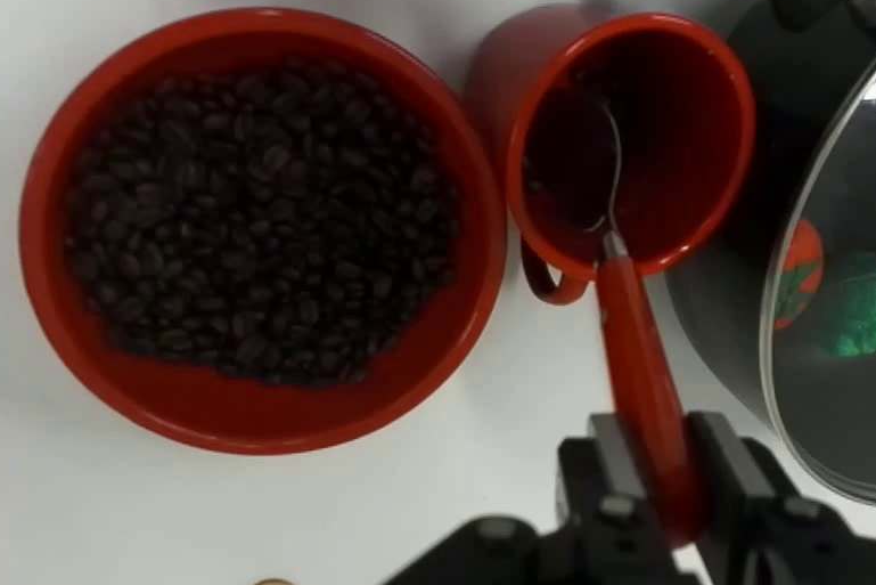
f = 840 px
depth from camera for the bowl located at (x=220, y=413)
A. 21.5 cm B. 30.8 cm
B
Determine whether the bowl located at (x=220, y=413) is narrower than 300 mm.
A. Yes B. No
A
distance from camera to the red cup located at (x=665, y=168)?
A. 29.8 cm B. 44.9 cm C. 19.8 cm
A
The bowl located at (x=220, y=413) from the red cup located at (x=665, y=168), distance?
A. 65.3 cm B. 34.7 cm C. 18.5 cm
C
